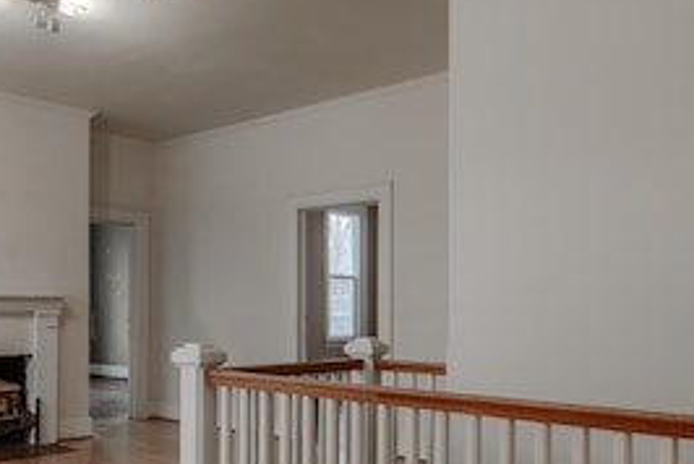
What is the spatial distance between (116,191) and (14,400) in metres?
2.57

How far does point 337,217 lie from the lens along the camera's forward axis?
791 cm

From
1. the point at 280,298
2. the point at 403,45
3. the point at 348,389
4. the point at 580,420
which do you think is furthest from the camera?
the point at 280,298

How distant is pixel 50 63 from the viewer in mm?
5253

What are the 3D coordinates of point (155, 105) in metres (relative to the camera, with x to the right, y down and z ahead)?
(-1.63, -1.06, 6.54)

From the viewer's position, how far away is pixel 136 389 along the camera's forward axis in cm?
744

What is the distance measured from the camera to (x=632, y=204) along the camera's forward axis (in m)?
3.38

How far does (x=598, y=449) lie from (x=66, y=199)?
181 inches

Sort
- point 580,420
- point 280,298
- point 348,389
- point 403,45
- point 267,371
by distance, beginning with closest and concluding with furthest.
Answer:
point 580,420 → point 348,389 → point 267,371 → point 403,45 → point 280,298

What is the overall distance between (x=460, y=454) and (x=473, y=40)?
196cm

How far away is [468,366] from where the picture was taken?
3677mm

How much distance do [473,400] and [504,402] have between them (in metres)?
0.09

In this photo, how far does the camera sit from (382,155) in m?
6.39

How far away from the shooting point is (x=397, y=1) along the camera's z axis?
4645 millimetres

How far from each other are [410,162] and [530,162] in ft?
8.64

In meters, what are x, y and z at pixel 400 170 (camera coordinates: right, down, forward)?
(0.35, -0.44, 6.26)

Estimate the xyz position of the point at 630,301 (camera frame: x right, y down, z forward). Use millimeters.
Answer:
(1059, 292, 3345)

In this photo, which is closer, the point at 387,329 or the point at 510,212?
the point at 510,212

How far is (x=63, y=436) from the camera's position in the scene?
20.0 feet

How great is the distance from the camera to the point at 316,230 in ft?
23.5

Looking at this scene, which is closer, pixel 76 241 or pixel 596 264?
pixel 596 264

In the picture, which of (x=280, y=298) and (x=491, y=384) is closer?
(x=491, y=384)

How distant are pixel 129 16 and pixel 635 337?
3.14m
